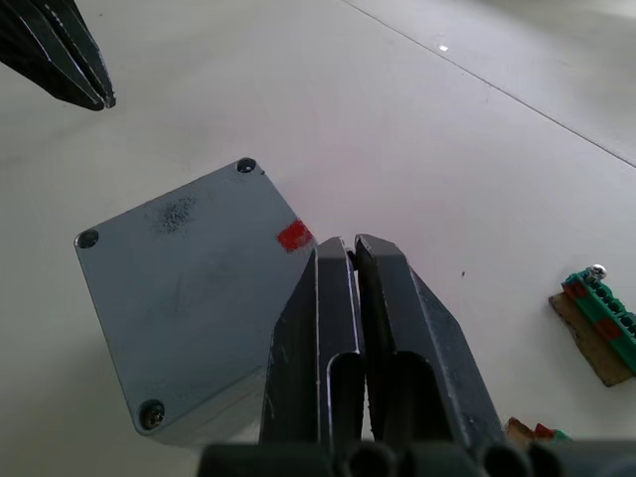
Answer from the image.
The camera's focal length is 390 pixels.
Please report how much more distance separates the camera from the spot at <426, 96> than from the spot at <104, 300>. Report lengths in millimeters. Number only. 148
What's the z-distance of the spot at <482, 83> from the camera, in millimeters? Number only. 272
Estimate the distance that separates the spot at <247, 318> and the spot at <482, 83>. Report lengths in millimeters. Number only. 247
